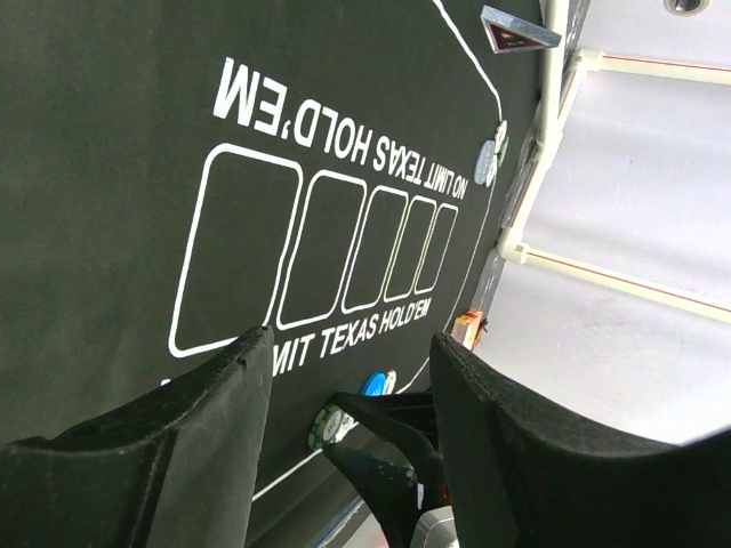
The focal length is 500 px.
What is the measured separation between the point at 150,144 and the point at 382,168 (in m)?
0.191

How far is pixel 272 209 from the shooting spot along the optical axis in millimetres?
241

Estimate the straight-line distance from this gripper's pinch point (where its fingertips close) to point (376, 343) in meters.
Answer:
0.298

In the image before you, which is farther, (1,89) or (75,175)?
(75,175)

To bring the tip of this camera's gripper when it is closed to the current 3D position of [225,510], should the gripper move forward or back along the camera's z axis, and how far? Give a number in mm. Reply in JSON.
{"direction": "back", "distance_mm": 53}

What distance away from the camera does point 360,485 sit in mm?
358

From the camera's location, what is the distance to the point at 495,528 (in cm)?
7.9

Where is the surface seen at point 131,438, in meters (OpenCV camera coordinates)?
(-0.032, 0.023, 0.067)

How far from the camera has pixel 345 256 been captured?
328mm

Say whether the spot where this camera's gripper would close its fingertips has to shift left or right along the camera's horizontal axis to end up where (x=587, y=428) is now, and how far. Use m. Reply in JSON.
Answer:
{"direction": "right", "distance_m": 0.040}

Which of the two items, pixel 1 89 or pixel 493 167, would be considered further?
pixel 493 167

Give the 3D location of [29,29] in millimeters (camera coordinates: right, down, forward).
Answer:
(-86, -62, 123)

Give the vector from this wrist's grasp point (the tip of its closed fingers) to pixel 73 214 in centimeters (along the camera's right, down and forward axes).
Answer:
(-8.5, -3.8, 0.1)

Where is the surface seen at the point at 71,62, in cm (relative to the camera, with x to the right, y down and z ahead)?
(-8.2, -5.9, 13.5)

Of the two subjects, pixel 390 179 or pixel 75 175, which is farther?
pixel 390 179

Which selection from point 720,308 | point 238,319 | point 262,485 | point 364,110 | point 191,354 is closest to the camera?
point 191,354

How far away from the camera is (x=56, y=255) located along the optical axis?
5.86 inches

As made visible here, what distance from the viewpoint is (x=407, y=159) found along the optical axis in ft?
1.208

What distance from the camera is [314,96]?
24.0cm

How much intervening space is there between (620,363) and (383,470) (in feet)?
2.270

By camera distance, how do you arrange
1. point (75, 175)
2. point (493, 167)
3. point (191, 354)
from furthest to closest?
point (493, 167), point (191, 354), point (75, 175)

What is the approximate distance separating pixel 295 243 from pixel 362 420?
0.159 m

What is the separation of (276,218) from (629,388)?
869 millimetres

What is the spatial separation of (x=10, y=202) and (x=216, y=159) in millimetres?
79

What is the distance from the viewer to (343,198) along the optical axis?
299mm

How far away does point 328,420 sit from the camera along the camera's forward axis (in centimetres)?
38.2

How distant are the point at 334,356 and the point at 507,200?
0.509 m
